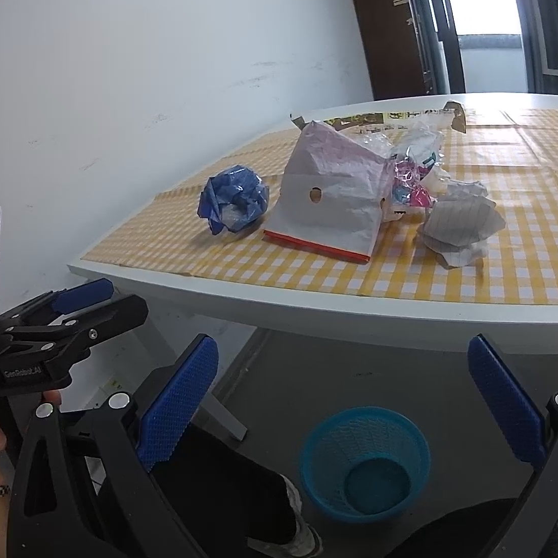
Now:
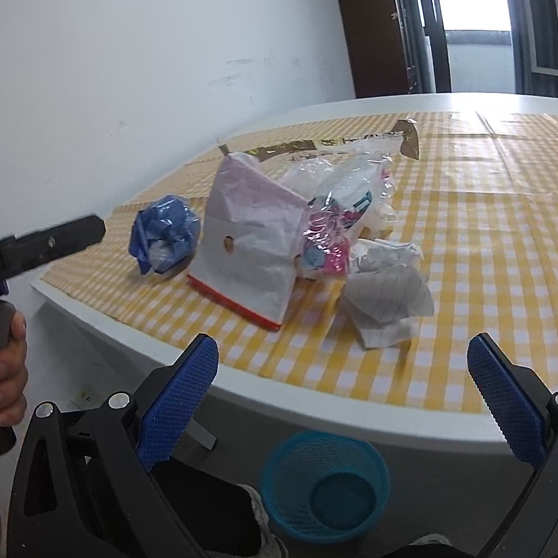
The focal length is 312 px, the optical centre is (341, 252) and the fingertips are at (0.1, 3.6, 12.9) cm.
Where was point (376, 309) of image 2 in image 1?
[453, 236]
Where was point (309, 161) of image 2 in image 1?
[372, 136]
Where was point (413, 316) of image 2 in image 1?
[483, 240]
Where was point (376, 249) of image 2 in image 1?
[453, 185]
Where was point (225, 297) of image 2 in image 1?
[310, 243]
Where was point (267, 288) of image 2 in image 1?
[355, 228]
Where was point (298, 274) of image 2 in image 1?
[384, 213]
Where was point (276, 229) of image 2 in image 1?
[362, 178]
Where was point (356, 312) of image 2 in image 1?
[435, 242]
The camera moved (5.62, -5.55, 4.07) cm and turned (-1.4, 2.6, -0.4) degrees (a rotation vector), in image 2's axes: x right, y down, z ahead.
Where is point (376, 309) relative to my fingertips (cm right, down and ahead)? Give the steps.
In image 1: (453, 236)
Lens distortion: small
Corrected for the turn = (453, 236) rotated by (1.4, -2.6, 0.4) degrees = (438, 229)
Parallax in y = 229 - 309 = -80 px
Pixels from centre = 229 - 252 = -23 px
Depth = (focal length * move down - pixels from centre * move ahead) / parallax = (312 * (-5.55) - (-23) * 4.07) / (-80) = (-1731.6 - (-93.61)) / (-80) = -1637.99 / (-80) = 20.5 cm
Right of the camera = (x - centre x) * depth / focal length = (376 - 341) * 20.5 / 312 = 2.3 cm
Down from the camera = (y - centre y) * depth / focal length = (309 - 252) * 20.5 / 312 = 3.7 cm
Offset = (right, down, depth) - fingertips = (2.3, 3.7, 20.5) - (0.1, 3.6, 12.9) = (2.2, 0.1, 7.6) cm
Between the fingers? no
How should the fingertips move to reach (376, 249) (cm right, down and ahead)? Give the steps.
In image 1: (453, 185)
Lens distortion: too large to triangulate
Depth ≈ 19.2 cm
Right of the camera = (x - centre x) * depth / focal length = (376 - 341) * 19.2 / 312 = 2.2 cm
Down from the camera = (y - centre y) * depth / focal length = (249 - 252) * 19.2 / 312 = -0.2 cm
Offset = (right, down, depth) - fingertips = (2.2, -0.2, 19.2) - (0.1, 3.6, 12.9) = (2.1, -3.8, 6.3) cm
Between the fingers? no
